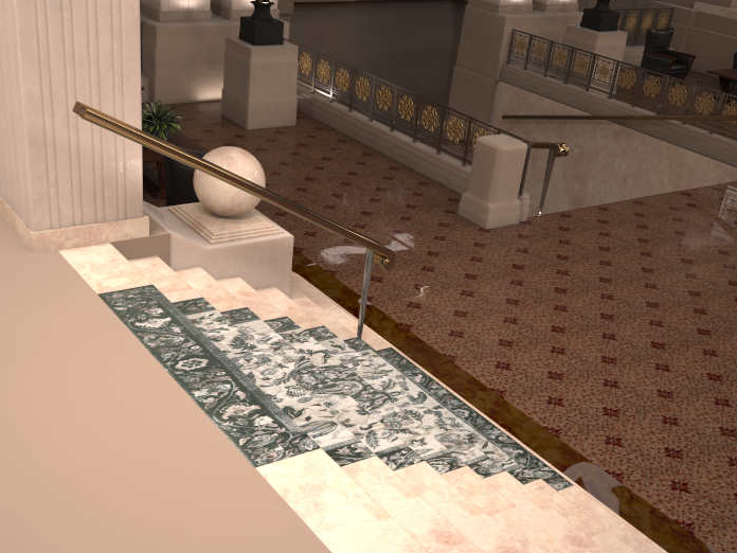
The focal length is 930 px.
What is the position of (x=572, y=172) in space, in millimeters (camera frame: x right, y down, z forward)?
(3084, -1554, 14637)

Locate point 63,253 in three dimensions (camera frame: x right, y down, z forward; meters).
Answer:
(-1.83, -0.14, 5.57)

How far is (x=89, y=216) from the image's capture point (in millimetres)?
5679

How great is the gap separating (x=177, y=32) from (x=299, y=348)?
7.71 metres

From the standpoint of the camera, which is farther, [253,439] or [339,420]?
[339,420]

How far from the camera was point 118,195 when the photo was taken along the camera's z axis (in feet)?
18.8

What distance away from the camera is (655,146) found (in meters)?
13.3

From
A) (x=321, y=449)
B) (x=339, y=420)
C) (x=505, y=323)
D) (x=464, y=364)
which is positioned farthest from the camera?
(x=505, y=323)

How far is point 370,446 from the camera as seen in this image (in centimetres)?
453

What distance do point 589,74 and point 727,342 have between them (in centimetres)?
747

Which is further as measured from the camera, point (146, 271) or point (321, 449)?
point (146, 271)

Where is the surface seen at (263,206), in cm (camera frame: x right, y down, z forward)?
(-105, -69, 940)

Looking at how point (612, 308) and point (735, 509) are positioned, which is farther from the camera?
point (612, 308)

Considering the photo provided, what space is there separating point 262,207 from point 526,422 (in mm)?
4141

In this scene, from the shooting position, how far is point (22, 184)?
5.50 meters

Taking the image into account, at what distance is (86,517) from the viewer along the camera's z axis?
135 inches

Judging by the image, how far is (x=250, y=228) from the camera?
21.4ft

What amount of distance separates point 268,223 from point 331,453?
276 cm

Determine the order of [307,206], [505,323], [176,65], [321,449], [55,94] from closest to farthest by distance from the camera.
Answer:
1. [321,449]
2. [55,94]
3. [505,323]
4. [307,206]
5. [176,65]

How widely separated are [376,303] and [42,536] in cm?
458

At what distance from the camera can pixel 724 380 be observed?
707cm

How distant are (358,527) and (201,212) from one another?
3.64 metres

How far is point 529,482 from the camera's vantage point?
509cm
